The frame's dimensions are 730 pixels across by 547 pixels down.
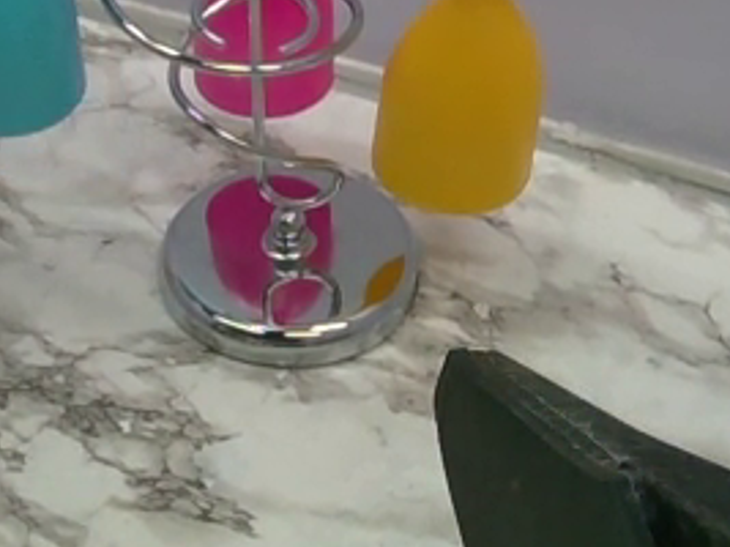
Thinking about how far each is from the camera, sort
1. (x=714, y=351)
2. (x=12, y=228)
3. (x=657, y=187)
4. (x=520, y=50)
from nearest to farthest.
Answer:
1. (x=520, y=50)
2. (x=714, y=351)
3. (x=12, y=228)
4. (x=657, y=187)

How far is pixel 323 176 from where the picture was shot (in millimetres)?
650

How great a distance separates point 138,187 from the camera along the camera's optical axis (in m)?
0.67

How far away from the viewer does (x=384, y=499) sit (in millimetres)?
525

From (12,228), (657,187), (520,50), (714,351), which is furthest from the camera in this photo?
(657,187)

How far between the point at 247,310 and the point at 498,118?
166 millimetres

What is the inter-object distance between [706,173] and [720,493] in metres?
0.63

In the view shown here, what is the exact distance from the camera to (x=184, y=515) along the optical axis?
511 millimetres

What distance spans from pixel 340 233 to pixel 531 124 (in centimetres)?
13.2

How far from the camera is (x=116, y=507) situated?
51.1 cm

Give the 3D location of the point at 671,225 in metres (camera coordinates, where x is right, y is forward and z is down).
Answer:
(0.174, 0.666, -0.028)

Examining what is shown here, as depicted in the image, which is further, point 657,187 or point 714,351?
point 657,187

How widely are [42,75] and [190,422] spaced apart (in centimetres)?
19.0

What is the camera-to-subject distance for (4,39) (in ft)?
1.52

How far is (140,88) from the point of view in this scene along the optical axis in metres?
0.74

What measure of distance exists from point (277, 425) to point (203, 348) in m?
0.07

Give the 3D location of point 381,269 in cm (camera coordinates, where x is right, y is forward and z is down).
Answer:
(0.7, 60.3, -0.2)

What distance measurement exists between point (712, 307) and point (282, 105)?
256 millimetres

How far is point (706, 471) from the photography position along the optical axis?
10.6 centimetres

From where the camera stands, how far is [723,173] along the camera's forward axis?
700mm

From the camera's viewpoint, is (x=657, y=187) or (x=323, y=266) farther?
(x=657, y=187)

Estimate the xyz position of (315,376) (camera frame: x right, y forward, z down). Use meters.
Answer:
(-0.027, 0.574, 0.054)

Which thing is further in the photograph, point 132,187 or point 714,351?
point 132,187
